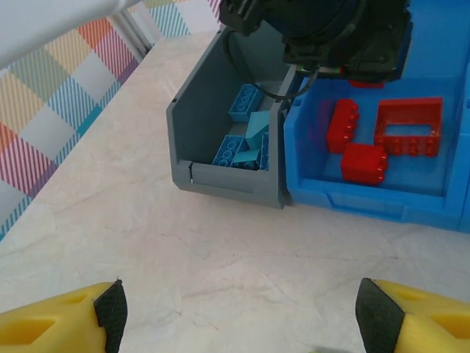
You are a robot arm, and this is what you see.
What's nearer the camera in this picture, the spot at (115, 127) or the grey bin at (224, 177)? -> grey bin at (224, 177)
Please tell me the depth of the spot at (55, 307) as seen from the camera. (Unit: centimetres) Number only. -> 7.2
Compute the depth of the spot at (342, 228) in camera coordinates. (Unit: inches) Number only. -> 13.4
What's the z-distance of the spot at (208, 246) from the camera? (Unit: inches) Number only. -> 15.5
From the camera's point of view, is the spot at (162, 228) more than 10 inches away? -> Yes.
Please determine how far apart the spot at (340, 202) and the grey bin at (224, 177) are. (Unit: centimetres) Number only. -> 13.2
